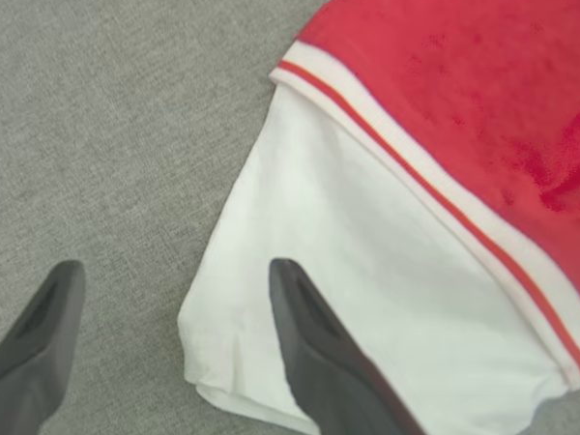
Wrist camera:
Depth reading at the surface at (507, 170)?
~19.6 cm

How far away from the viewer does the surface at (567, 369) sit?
~18.6 cm

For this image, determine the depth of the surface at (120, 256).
~17.7 cm

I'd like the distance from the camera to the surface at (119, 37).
~19.6 cm

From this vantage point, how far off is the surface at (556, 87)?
~20.2 cm

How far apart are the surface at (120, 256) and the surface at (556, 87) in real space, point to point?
~17.3 cm

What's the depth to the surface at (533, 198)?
~19.3 cm

